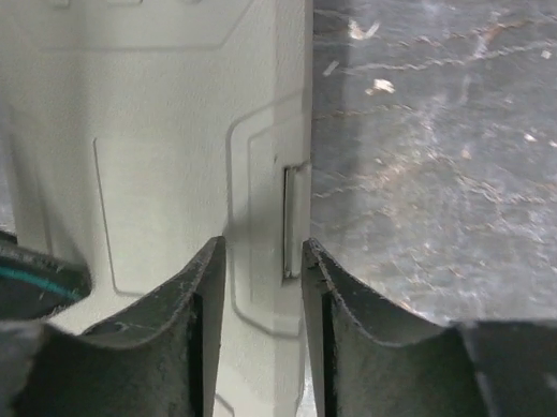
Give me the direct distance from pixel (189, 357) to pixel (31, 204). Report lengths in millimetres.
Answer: 118 millimetres
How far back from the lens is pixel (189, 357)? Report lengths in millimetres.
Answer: 81 millimetres
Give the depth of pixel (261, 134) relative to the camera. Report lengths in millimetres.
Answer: 142 millimetres
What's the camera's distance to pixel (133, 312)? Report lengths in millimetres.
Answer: 85 millimetres
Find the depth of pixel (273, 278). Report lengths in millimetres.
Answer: 157 millimetres
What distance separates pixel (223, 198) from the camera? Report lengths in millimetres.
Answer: 150 millimetres
